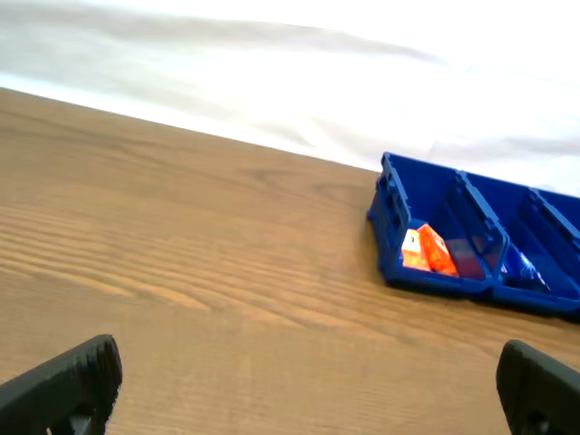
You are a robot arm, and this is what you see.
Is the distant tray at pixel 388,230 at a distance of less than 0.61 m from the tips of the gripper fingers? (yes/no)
Yes.
